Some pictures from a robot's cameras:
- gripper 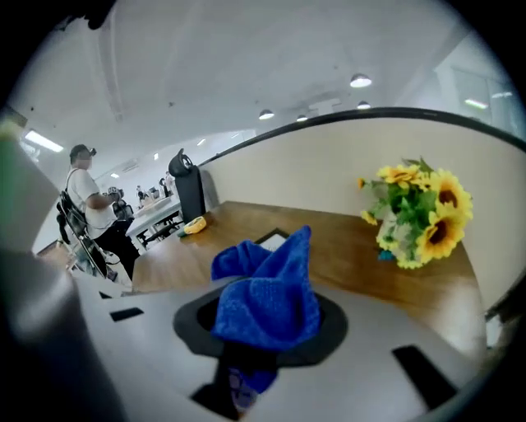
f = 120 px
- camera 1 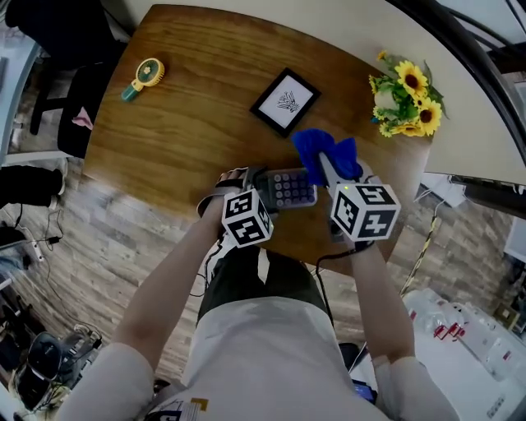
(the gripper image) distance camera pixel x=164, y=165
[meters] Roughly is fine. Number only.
3.3
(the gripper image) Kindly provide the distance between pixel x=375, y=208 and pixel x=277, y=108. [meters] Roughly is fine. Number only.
6.0
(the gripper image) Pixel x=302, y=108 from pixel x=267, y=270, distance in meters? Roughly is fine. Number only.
6.6
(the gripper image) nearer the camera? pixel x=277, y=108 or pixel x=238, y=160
pixel x=238, y=160
